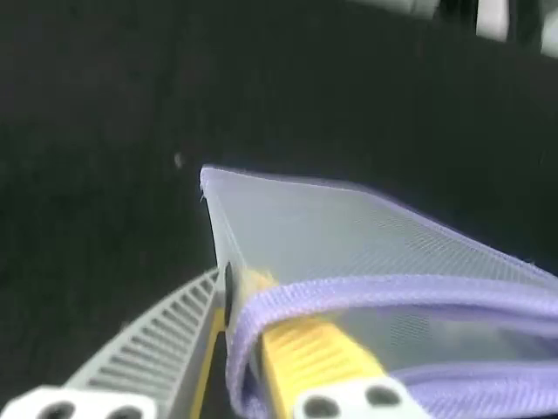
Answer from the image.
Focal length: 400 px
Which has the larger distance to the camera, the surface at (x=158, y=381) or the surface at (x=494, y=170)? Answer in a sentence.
I think the surface at (x=494, y=170).
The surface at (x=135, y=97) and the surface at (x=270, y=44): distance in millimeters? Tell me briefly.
About 114 millimetres, straight-line.
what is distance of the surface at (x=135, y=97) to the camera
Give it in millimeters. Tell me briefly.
302 millimetres or so.
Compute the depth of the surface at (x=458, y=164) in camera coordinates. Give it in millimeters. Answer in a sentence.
The camera is 319 millimetres from the surface at (x=458, y=164).
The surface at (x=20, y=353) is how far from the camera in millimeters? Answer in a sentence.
The camera is 265 millimetres from the surface at (x=20, y=353).
